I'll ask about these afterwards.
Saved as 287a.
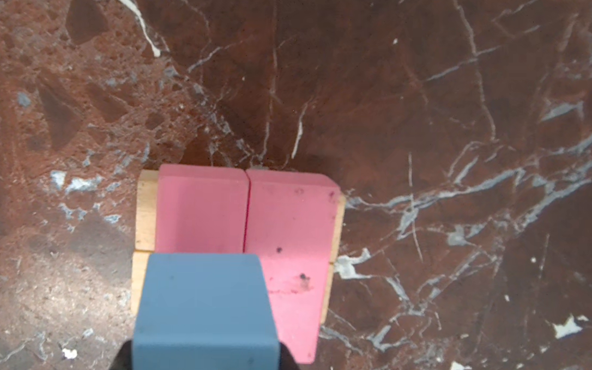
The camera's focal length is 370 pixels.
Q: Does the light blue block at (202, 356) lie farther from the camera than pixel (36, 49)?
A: No.
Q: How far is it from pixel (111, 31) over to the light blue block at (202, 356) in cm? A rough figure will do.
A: approx 10 cm
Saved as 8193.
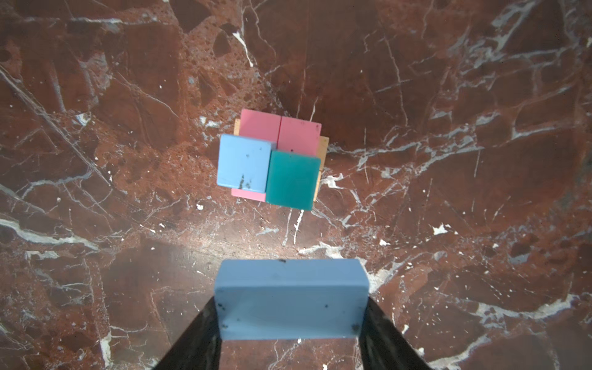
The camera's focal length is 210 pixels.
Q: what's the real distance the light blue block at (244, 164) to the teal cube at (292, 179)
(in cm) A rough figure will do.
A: Roughly 3 cm in a straight line.
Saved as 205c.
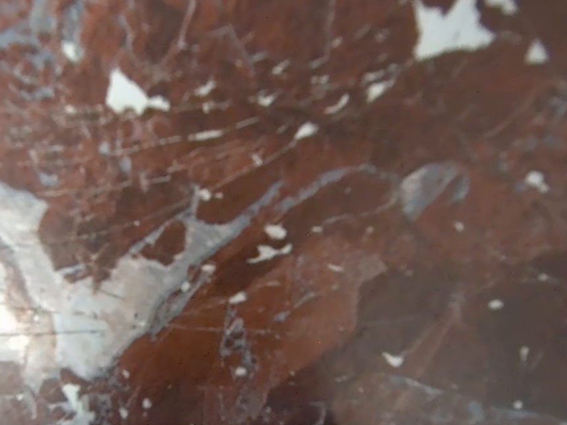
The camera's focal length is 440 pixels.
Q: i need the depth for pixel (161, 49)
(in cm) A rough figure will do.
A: Close to 7 cm.
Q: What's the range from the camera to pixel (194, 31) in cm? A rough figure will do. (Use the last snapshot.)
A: Maybe 7 cm.
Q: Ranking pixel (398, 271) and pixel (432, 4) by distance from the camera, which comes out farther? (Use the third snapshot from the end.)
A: Pixel (398, 271) is the more distant one.
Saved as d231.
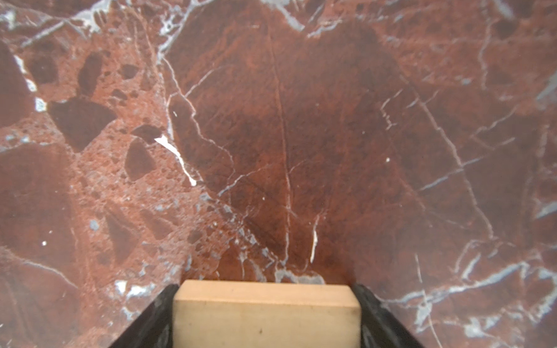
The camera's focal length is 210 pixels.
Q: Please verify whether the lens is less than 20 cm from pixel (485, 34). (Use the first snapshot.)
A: Yes.
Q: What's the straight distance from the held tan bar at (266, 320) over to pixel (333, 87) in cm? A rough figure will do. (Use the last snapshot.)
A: Looks like 10 cm.
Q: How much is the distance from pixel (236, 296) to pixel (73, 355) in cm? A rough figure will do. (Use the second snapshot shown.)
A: It comes to 30 cm.
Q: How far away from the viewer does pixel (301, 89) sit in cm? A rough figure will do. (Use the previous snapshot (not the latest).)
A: Estimated at 7 cm.
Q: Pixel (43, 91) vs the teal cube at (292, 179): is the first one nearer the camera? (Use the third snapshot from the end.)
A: No.
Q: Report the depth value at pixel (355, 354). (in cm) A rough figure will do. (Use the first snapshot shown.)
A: Looks like 18 cm.
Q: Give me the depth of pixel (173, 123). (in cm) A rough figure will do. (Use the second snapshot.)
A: Close to 18 cm.
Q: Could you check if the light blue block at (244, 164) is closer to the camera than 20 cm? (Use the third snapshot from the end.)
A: Yes.
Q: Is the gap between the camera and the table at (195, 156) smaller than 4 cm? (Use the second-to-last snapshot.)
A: No.
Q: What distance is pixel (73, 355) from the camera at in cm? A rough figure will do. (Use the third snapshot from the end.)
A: I'd estimate 23 cm.
